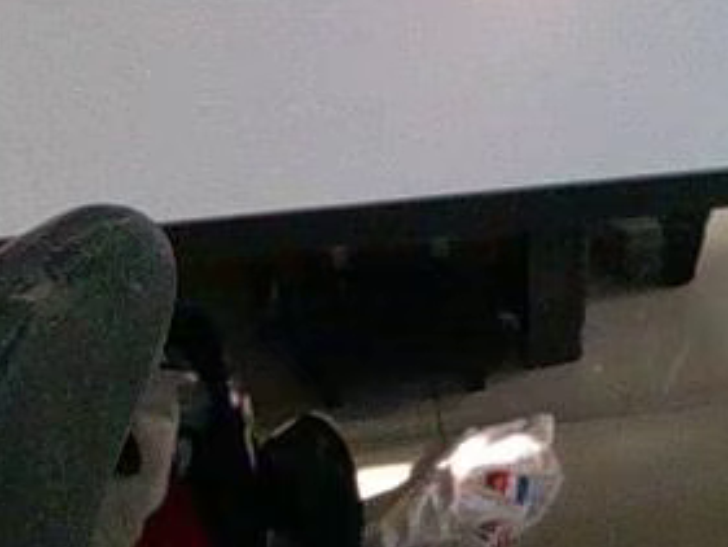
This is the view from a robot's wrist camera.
Query: How far does point x=648, y=66 lie from the point of view of this shot?
Result: It's roughly 34 centimeters from the lens.
Query: please estimate depth for point x=71, y=537
Result: The camera is 8 centimeters from point x=71, y=537.
Query: Say the depth of point x=547, y=408.
Result: 121 centimeters from the camera.
Query: distance from camera to point x=148, y=294?
Result: Estimated at 10 centimeters.
Query: Would you say point x=485, y=491 sits under 80 centimeters away from the camera? Reply YES or NO.
Result: NO
